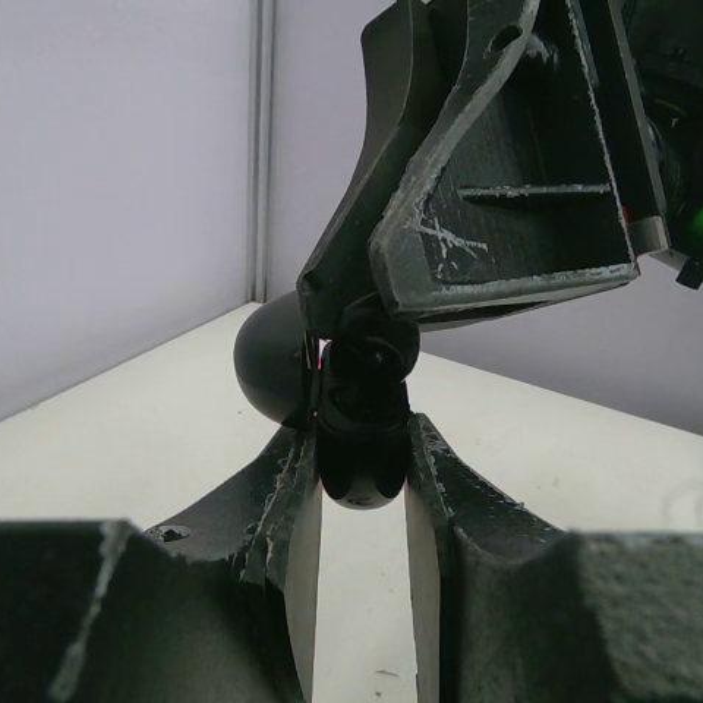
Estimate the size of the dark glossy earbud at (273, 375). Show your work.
Actual size ≈ 2.8 cm
Endpoints: (273, 300), (273, 419)
Apparent size = 419 - 300 = 119 px
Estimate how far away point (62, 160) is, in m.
0.604
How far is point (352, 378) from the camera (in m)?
0.122
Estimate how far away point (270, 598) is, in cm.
6.5
